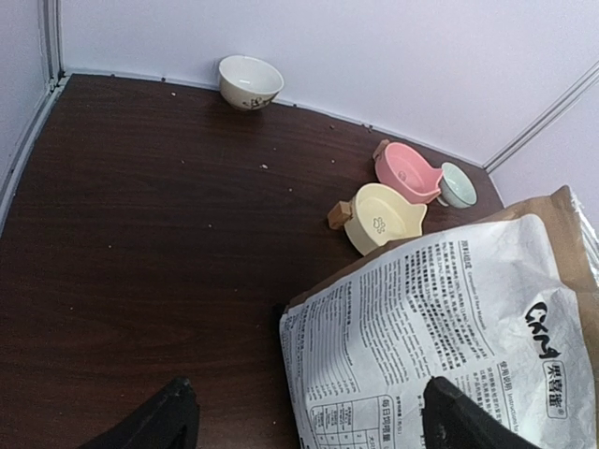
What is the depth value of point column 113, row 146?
15.0 inches
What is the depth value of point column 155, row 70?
19.1 inches
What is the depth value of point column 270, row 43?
19.4 inches
